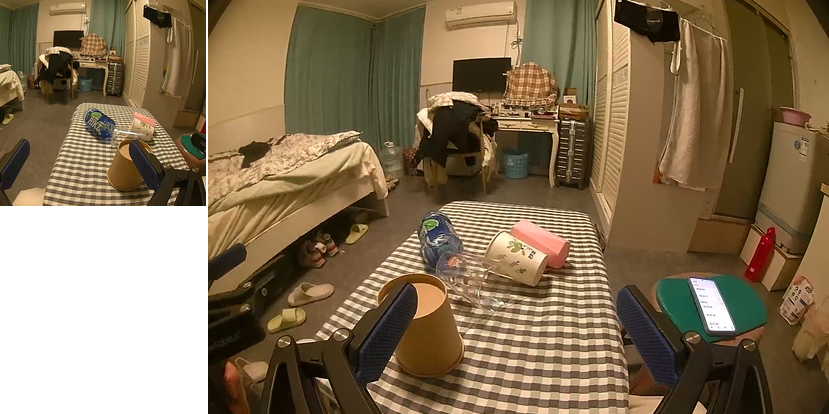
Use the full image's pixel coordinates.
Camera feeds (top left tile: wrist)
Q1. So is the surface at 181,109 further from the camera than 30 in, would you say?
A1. Yes

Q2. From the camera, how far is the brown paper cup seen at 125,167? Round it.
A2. 8 in

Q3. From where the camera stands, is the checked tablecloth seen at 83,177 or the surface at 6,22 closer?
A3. The checked tablecloth seen at 83,177

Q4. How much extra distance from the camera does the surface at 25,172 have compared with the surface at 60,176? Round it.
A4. 16 in

